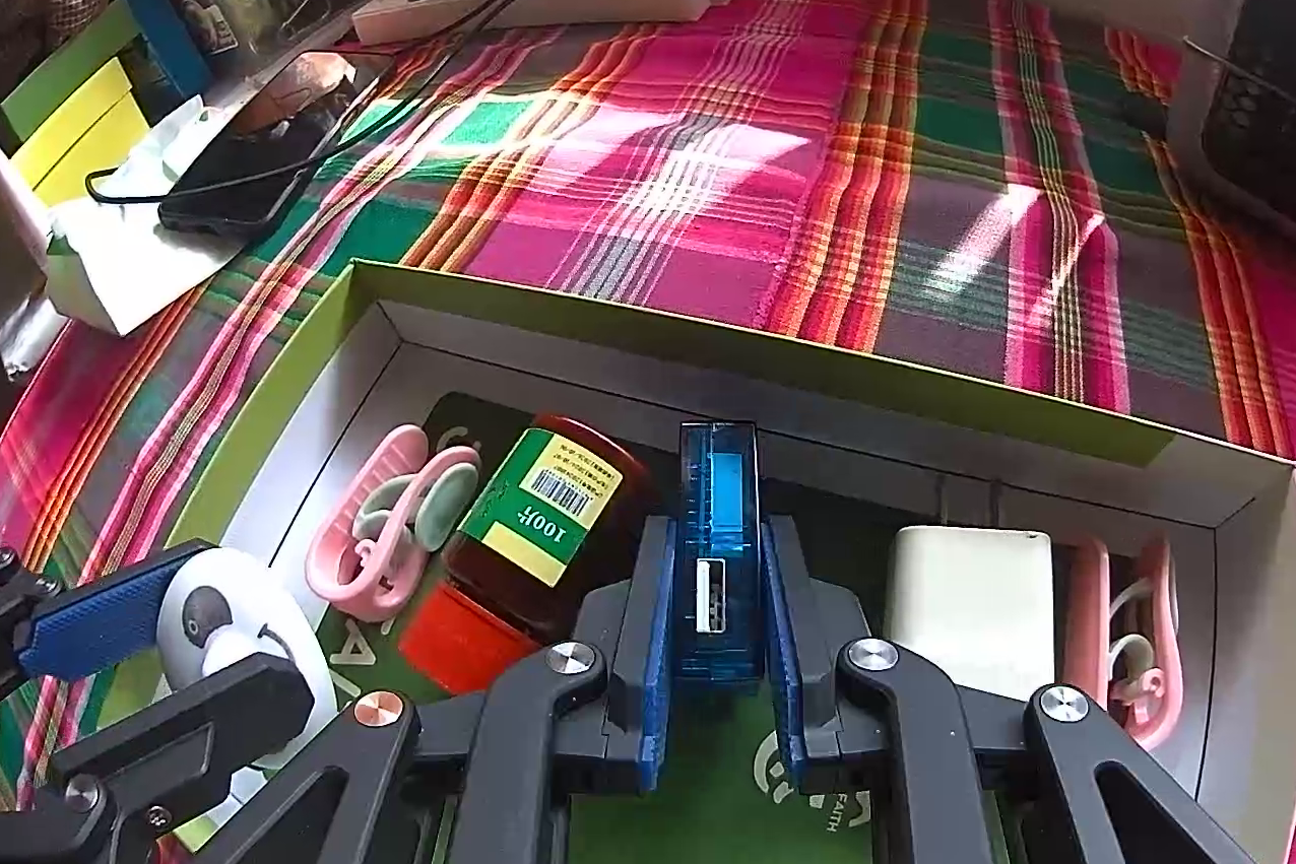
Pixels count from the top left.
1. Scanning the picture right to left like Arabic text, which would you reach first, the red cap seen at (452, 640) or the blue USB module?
The blue USB module.
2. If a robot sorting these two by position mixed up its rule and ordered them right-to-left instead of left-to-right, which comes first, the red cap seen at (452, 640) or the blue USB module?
The blue USB module.
